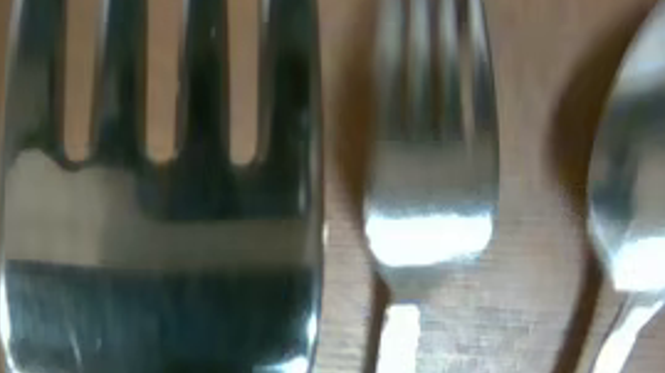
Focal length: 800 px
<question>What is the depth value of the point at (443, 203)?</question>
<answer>roughly 7.8 in</answer>
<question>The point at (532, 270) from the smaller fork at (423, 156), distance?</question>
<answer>roughly 1.7 in</answer>
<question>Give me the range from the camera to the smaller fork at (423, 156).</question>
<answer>roughly 7.7 in</answer>
